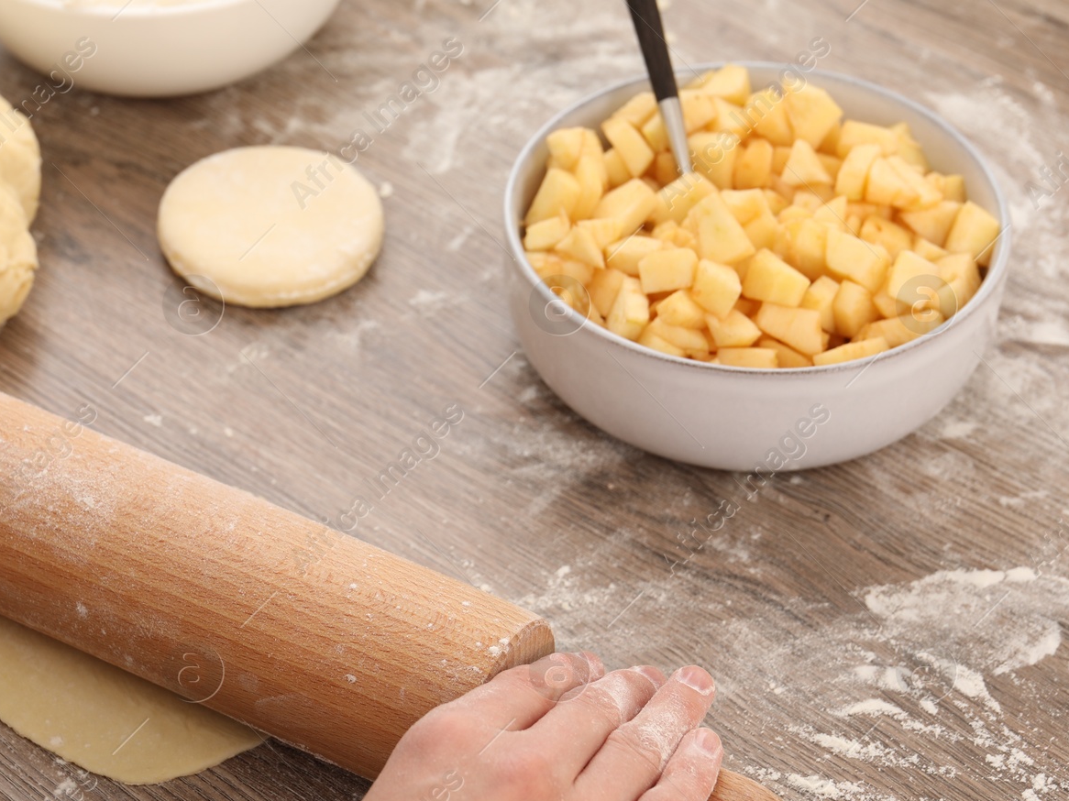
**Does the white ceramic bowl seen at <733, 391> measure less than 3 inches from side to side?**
No.

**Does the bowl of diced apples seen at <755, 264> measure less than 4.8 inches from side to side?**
No.

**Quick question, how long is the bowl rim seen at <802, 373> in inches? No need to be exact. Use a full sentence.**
The longest visible dimension of the bowl rim seen at <802, 373> is 7 inches.

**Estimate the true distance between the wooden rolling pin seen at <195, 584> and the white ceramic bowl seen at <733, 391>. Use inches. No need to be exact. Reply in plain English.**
Straight-line distance, the wooden rolling pin seen at <195, 584> to the white ceramic bowl seen at <733, 391>: 8 inches.

